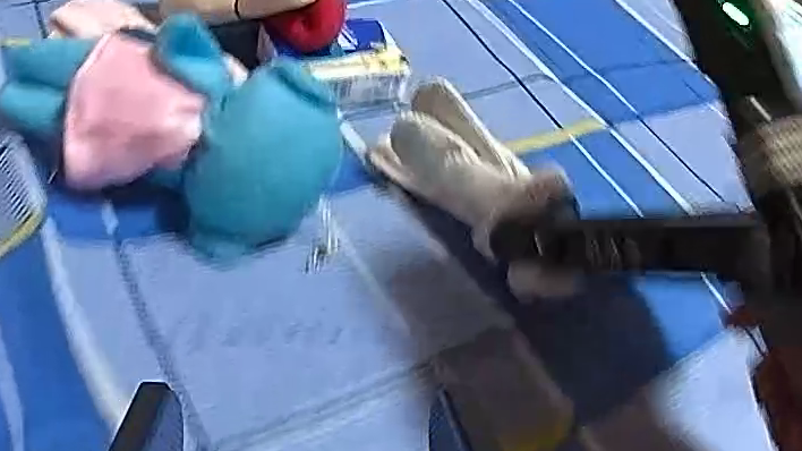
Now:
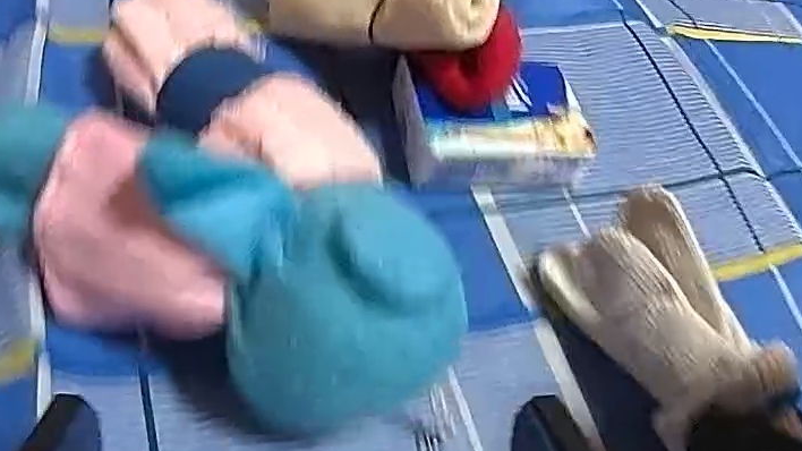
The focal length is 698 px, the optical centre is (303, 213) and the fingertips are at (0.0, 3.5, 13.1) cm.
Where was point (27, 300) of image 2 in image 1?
[28, 188]
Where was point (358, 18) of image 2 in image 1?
[226, 1]
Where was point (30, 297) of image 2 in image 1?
[30, 185]
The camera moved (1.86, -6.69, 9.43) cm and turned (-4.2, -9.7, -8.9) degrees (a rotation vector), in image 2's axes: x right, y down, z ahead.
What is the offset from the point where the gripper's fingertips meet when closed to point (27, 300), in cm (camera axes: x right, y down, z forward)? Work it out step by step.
In image 1: (28, 188)
Lens distortion: noticeable, but triangulation still works here
Corrected for the turn = (28, 188) rotated by (4.2, 9.7, 8.9) degrees = (166, 107)
Shift in y = 107 - 300 = -193 px
Pixels from centre = 107 - 213 = -106 px
Depth = (focal length * move down - pixels from centre * move ahead) / shift = (698 * (-6.69) - (-106) * 9.43) / (-193) = (-4669.62 - (-999.58)) / (-193) = -3670.04 / (-193) = 19.0 cm
Right of the camera ≈ -8.0 cm
Down from the camera ≈ 2.5 cm
Offset = (right, down, depth) - fingertips = (-8.0, 2.5, 19.0) - (0.0, 3.5, 13.1) = (-8.0, -1.0, 5.9) cm
Between the fingers? no
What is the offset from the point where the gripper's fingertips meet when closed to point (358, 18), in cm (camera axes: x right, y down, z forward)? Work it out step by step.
In image 1: (226, 1)
Lens distortion: too large to triangulate
Depth by eye ≈ 26.5 cm
Right of the camera ≈ 2.1 cm
Down from the camera ≈ -7.6 cm
Offset = (right, down, depth) - fingertips = (2.1, -7.6, 26.5) - (0.0, 3.5, 13.1) = (2.1, -11.1, 13.4) cm
Between the fingers? no
